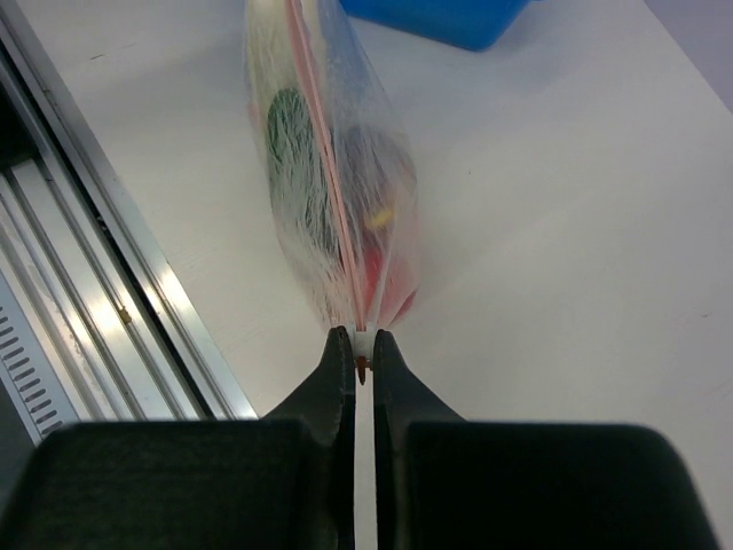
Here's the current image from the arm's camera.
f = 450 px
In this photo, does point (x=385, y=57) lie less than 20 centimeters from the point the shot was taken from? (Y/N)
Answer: N
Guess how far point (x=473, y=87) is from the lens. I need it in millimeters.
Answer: It's roughly 535 millimeters from the lens.
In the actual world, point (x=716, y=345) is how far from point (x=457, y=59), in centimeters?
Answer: 45.1 centimeters
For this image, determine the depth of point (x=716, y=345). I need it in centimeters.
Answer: That's 50.7 centimeters.
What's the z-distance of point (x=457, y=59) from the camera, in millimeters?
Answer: Estimated at 541 millimeters.
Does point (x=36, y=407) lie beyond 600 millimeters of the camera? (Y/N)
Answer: N
